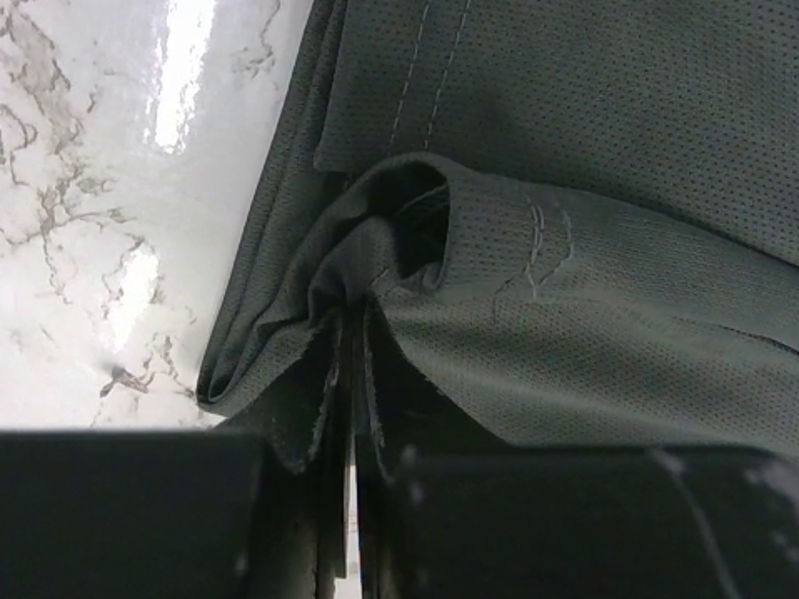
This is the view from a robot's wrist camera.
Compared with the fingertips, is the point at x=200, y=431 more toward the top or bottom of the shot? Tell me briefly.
The point at x=200, y=431 is closer to the bottom edge than the fingertips.
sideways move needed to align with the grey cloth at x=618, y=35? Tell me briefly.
Estimate: 4.7 centimetres to the right.
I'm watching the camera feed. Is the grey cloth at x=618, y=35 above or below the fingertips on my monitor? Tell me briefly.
In the 2D image, the grey cloth at x=618, y=35 is above the fingertips.
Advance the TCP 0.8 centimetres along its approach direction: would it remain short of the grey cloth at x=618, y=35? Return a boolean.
True
